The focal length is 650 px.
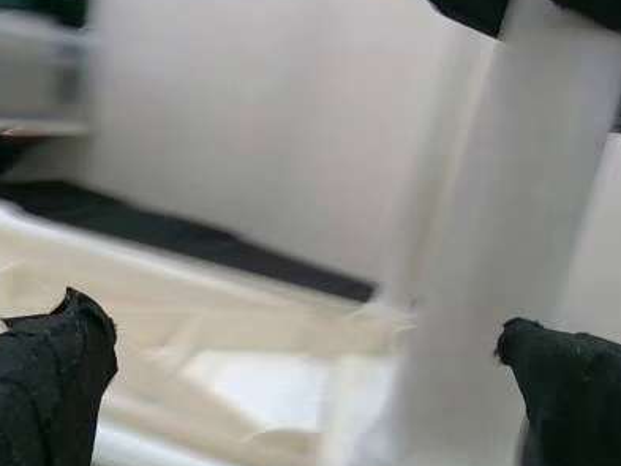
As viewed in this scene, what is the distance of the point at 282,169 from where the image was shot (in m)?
0.86

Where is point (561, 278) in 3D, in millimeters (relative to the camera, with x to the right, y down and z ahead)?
(83, 15, 218)

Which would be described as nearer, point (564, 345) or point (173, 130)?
point (564, 345)

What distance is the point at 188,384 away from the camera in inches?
15.67

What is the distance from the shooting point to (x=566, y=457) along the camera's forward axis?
8.7cm

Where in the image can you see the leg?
(504, 272)

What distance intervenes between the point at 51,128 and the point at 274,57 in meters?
0.33

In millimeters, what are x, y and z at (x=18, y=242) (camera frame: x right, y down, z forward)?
(-269, 9, 572)

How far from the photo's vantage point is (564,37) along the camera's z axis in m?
0.18

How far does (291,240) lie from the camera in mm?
862

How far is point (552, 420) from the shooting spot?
0.301 feet

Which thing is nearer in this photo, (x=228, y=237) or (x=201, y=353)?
(x=201, y=353)

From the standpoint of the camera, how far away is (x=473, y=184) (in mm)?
217

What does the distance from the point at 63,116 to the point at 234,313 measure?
21.93 inches

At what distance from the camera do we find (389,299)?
1.924ft

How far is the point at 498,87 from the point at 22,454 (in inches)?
6.99

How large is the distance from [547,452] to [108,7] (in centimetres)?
95.8
